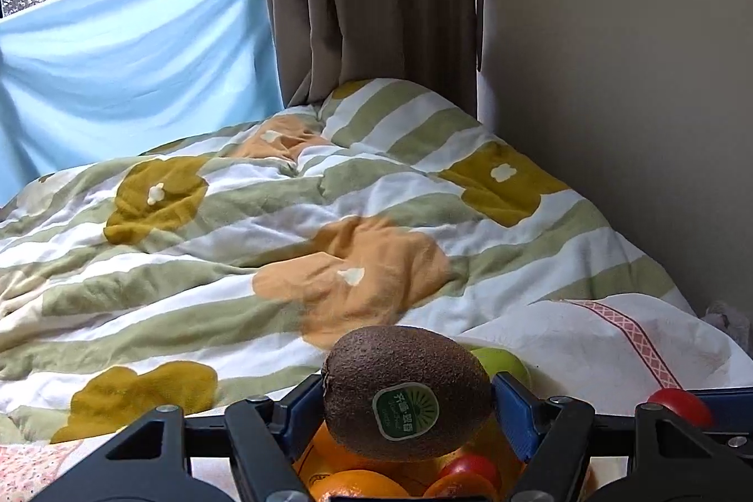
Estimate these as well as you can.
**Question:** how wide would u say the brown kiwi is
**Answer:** Around 0.056 m across.

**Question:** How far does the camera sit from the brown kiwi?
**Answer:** Somewhere near 0.125 m.

